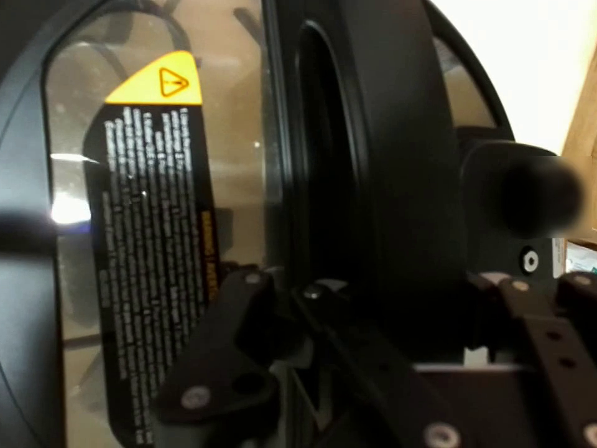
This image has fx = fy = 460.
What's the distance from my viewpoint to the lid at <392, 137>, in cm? 12.6 cm
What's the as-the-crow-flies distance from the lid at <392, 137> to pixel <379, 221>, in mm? 24 mm
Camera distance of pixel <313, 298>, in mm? 120 mm
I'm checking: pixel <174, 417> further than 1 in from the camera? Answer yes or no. yes
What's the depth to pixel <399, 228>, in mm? 126 mm
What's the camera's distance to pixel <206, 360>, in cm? 9.9 cm
